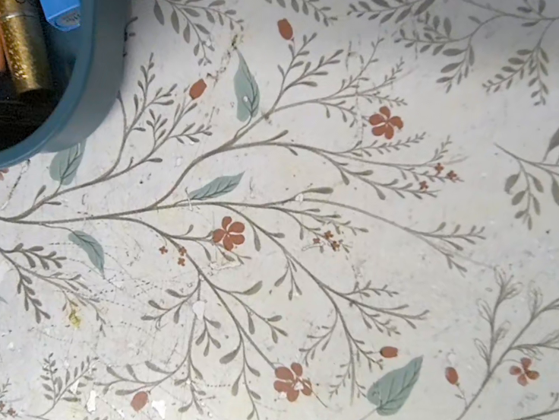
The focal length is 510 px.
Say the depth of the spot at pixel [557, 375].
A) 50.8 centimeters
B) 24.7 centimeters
B
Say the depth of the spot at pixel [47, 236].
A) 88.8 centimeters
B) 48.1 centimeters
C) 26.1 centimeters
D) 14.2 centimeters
C
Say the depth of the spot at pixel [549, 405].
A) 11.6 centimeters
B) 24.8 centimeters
B
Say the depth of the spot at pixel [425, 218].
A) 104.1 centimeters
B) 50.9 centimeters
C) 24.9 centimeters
C
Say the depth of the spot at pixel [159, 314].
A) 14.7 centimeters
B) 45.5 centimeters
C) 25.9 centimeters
C
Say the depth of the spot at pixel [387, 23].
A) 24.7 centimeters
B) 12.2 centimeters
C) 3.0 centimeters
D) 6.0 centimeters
A
